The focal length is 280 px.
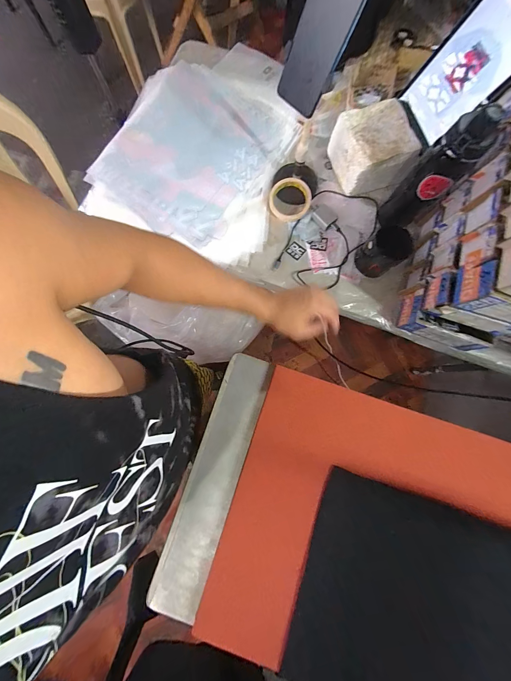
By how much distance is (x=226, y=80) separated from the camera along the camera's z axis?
27.78 inches

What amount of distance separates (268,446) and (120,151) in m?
0.769

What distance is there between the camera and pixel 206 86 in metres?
0.705

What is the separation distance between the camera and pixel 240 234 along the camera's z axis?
644 mm

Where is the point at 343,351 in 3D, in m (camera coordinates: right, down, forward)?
(0.466, 0.049, 1.515)

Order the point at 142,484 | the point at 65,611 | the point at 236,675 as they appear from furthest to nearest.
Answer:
the point at 236,675 → the point at 142,484 → the point at 65,611

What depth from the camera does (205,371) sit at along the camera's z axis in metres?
0.734

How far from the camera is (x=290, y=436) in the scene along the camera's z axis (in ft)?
1.566

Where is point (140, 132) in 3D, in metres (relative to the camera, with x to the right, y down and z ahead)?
(-0.295, -0.535, 0.674)

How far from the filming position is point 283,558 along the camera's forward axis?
45.1 cm

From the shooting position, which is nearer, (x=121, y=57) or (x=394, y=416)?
(x=394, y=416)

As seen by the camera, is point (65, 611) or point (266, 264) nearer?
point (65, 611)

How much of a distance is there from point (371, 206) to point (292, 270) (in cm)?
26.1

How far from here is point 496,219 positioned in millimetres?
408

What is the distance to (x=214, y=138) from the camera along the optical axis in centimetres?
67.1

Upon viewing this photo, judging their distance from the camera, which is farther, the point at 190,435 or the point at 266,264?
the point at 266,264

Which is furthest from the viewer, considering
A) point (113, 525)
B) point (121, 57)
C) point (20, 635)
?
point (121, 57)

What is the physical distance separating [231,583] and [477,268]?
2.012 ft

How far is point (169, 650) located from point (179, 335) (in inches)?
22.42

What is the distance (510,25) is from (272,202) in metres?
0.469

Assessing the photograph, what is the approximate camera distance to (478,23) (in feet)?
1.494

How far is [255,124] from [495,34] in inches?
18.55

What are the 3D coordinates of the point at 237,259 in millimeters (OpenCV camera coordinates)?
(-42, -188, 629)
